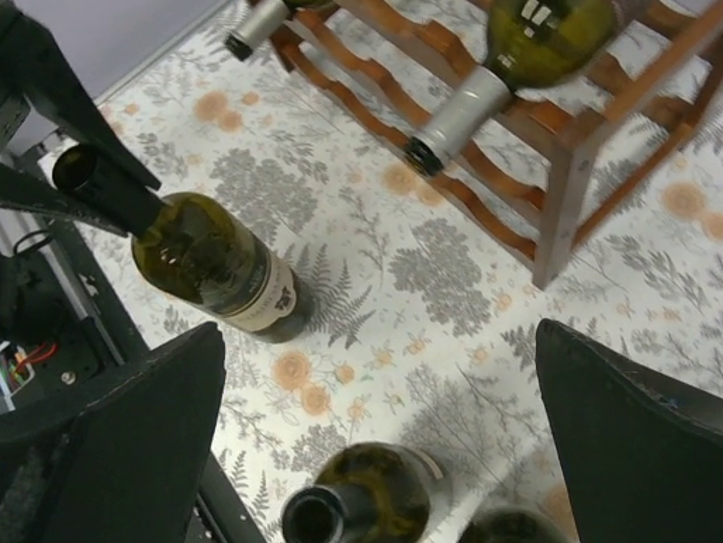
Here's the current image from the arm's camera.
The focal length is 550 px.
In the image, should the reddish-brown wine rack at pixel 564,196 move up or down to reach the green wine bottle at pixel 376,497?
Down
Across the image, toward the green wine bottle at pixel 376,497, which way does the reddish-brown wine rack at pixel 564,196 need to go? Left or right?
Left
